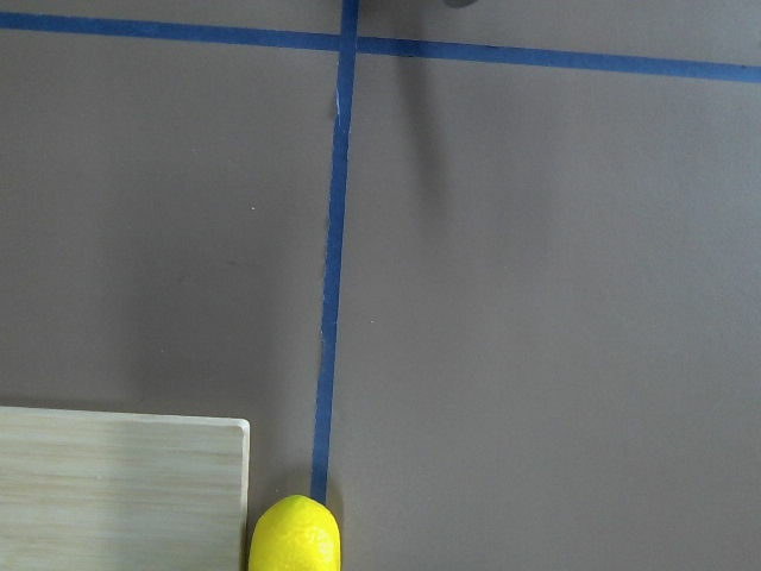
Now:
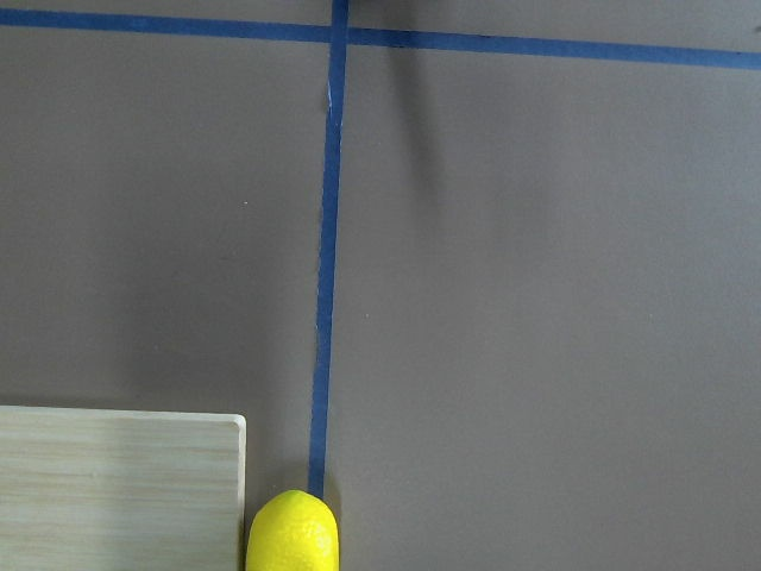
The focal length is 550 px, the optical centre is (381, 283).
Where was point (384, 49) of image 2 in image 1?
[393, 58]
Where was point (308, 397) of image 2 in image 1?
[312, 403]
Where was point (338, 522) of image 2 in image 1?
[340, 528]
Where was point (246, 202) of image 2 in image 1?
[253, 208]
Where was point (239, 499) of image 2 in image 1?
[242, 503]
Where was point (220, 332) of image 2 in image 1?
[225, 336]
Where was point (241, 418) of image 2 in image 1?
[246, 422]
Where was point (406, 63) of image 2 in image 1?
[414, 72]
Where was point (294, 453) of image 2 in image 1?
[297, 458]
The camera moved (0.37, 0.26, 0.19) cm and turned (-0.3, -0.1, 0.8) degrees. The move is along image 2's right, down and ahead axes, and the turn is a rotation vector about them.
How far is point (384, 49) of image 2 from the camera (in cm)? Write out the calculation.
Same point in image 1: (393, 58)
Lens distortion: small
Corrected for the turn = (393, 58) rotated by (0.3, 0.1, -0.8) degrees = (391, 54)
Disparity in x = 391 − 384 = 7 px, too small to triangulate
Depth by eye ≈ 33.9 cm
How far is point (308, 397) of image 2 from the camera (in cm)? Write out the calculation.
Same point in image 1: (312, 403)
Lens distortion: small
Corrected for the turn = (312, 403) rotated by (0.3, 0.1, -0.8) degrees = (315, 401)
Disparity in x = 315 − 308 = 7 px, too small to triangulate
Depth by eye ≈ 34.5 cm
